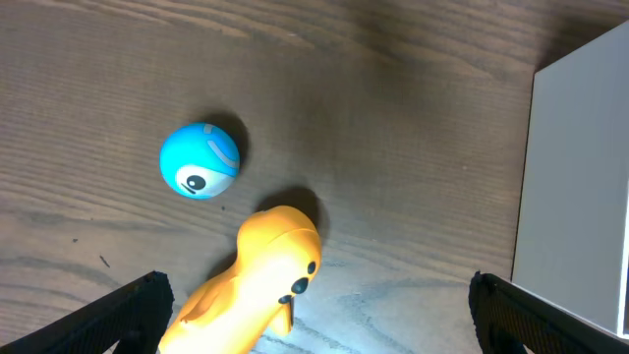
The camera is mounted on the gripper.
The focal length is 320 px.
Prompt: quick check: the yellow duck-like toy @ (239, 304) left or right of the tool tip
Tell me briefly.
Response: Pretty sure it's left.

Prompt: How far in front of the end effector tip, along its axis, is the yellow duck-like toy @ (239, 304)? Tell me briefly.
Response: Close to 8.3 centimetres.

Prompt: Is the blue ball toy @ (200, 156) beyond where the jaws end up after a 8 centimetres advance along their pointing direction?
Response: yep

Prompt: Relative to where the hand is now, is the blue ball toy @ (200, 156) left or right? Tell me briefly.
Response: Left!

Prompt: In the image, to point at the yellow duck-like toy @ (239, 304), up or down for the end effector? Tell me briefly.
Response: The answer is down.

